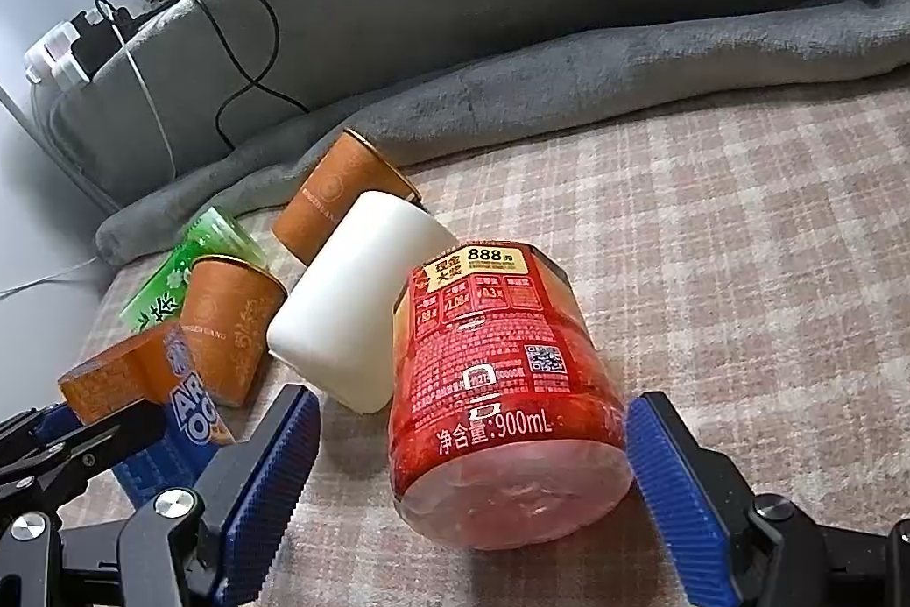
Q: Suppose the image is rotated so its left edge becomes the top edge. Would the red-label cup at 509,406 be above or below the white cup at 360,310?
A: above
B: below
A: B
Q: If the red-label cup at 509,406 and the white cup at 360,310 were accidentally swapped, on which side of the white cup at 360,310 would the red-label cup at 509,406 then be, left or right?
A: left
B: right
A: A
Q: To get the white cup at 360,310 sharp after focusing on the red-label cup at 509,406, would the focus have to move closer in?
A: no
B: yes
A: A
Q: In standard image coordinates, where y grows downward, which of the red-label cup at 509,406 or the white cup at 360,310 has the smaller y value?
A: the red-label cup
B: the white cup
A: B
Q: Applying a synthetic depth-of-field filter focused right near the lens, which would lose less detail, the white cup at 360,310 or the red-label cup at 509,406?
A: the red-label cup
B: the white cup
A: A
